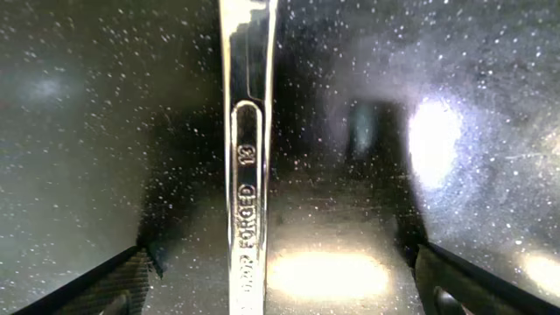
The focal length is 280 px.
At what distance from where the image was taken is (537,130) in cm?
7.7

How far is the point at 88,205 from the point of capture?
86 millimetres

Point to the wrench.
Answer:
(248, 175)

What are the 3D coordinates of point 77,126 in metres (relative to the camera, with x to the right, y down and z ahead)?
(-0.054, -0.009, 0.077)

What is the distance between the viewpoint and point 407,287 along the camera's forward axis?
99mm

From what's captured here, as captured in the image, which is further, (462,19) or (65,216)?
(65,216)

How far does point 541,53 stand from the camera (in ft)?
0.23

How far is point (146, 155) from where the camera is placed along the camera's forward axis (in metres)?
0.08

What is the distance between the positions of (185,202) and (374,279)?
0.227 feet

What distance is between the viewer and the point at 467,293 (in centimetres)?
7.0

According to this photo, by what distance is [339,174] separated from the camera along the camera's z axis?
0.273ft

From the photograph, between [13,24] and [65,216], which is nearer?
[13,24]

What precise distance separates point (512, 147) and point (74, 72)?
120mm

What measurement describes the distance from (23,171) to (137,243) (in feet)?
0.13

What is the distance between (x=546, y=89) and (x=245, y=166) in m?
0.08

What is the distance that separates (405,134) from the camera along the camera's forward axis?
0.08 m

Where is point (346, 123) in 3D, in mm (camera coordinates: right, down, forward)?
(20, -9, 78)
